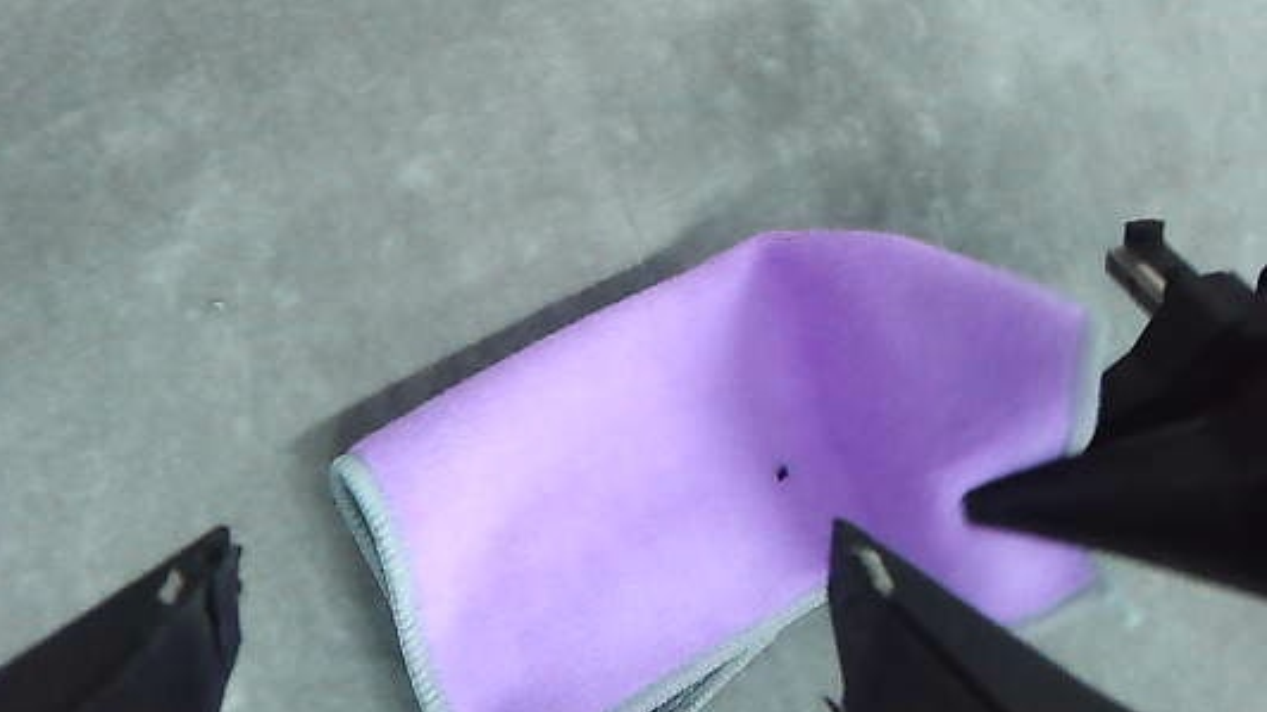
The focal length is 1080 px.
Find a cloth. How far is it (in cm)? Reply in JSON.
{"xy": [591, 527], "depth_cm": 30.2}
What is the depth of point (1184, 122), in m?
0.499
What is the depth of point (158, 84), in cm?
28.1
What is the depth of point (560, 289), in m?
0.327
